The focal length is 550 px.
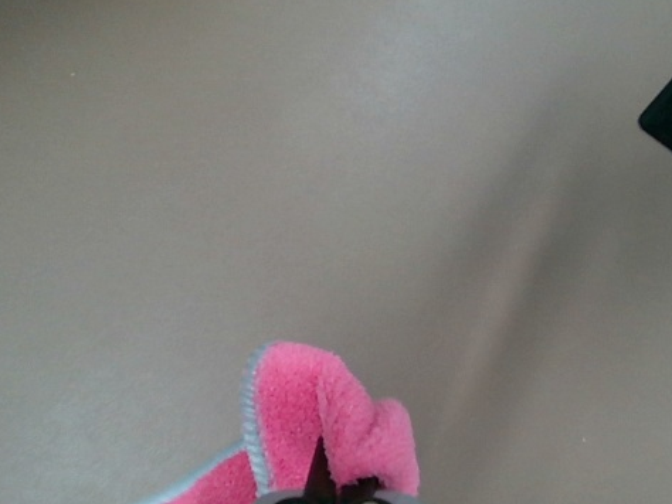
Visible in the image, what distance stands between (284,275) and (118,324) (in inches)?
4.51

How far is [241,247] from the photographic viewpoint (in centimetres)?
40.7

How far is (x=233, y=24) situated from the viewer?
1.602 ft

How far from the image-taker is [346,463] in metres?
0.140

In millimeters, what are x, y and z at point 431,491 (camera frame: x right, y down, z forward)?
(65, 163, 364)

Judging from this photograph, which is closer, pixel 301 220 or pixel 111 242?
pixel 111 242

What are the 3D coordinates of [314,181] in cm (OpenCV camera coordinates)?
(-1.7, -5.6, 44.1)

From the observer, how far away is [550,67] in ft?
1.827

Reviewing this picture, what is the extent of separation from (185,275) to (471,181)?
25.1cm

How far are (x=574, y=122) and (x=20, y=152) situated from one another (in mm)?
481

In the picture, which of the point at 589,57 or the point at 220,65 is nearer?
the point at 220,65

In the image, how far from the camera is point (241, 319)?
1.266ft

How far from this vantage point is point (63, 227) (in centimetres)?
38.7

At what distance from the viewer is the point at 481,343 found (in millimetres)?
416

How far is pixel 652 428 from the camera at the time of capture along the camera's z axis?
416 millimetres

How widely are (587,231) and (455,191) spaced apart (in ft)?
0.427

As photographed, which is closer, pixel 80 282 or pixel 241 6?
pixel 80 282

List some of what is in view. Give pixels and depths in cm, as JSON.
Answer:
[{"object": "towel", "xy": [305, 426], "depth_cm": 15.9}]
